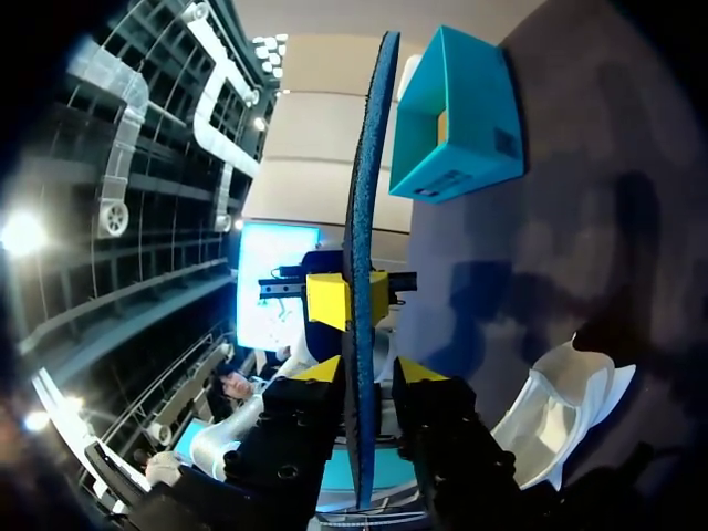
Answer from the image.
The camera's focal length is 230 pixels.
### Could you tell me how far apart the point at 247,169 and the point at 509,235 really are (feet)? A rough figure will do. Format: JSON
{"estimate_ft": 19}

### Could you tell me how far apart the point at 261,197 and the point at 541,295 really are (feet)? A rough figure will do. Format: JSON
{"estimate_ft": 7}

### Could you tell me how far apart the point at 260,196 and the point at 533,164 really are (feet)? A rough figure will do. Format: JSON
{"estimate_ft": 7}

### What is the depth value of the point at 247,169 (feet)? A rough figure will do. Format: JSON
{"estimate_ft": 15}

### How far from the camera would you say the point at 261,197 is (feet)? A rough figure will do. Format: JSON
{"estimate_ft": 6}

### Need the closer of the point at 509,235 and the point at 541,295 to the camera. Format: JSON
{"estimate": "point at 541,295"}

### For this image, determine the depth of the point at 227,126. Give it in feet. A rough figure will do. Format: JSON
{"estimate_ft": 13}

